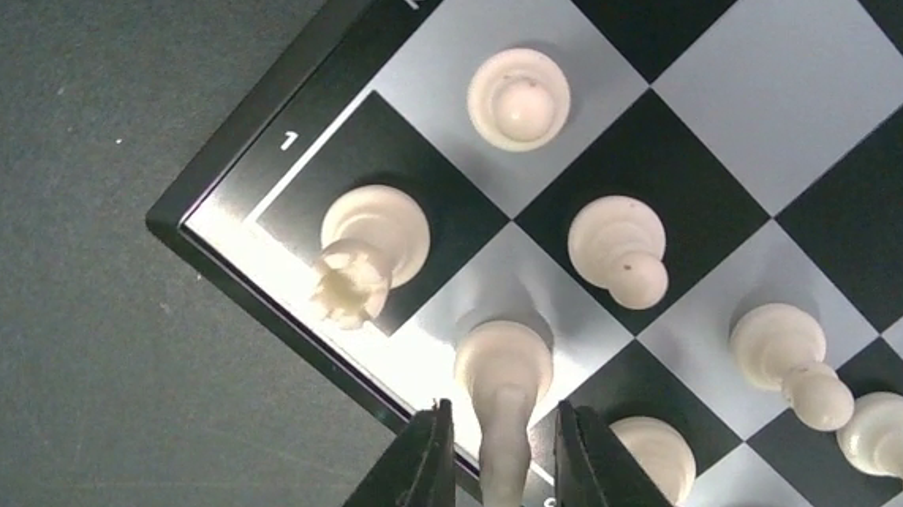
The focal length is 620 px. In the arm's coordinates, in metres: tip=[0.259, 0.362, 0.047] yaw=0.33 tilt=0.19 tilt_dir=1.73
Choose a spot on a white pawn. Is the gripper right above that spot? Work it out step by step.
White pawn: at (780, 343)
Spot straight below the gripper: (505, 438)
Gap right in the picture ≈ 0.048 m
Gap up in the picture ≈ 0.009 m
Picture right, in the arm's axes = (cos(yaw), sin(yaw)) = (cos(0.33), sin(0.33)) = (0.946, 0.324)
Picture up, in the arm's axes = (-sin(yaw), cos(yaw)) = (-0.324, 0.946)
Move = gap right * picture right + gap up * picture up = 0.048 * (0.946, 0.324) + 0.009 * (-0.324, 0.946) = (0.042, 0.024) m
Target = tip + move = (0.259, 0.362) + (0.042, 0.024) = (0.301, 0.386) m
Length of the move = sqrt(0.042^2 + 0.024^2) = 0.048 m
Lined up (within 0.02 m)? 0.048 >= 0.02, so no
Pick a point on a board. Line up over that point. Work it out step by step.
Board: at (766, 16)
Spot straight below the gripper: (505, 438)
Gap right in the picture ≈ 0.042 m
Gap up in the picture ≈ 0.062 m
Picture right, in the arm's axes = (cos(yaw), sin(yaw)) = (cos(0.33), sin(0.33)) = (0.946, 0.324)
Picture up, in the arm's axes = (-sin(yaw), cos(yaw)) = (-0.324, 0.946)
Move = gap right * picture right + gap up * picture up = 0.042 * (0.946, 0.324) + 0.062 * (-0.324, 0.946) = (0.020, 0.072) m
Target = tip + move = (0.259, 0.362) + (0.020, 0.072) = (0.279, 0.434) m
Length of the move = sqrt(0.020^2 + 0.072^2) = 0.075 m
Lined up already (within 0.02 m)? 0.075 >= 0.02, so no
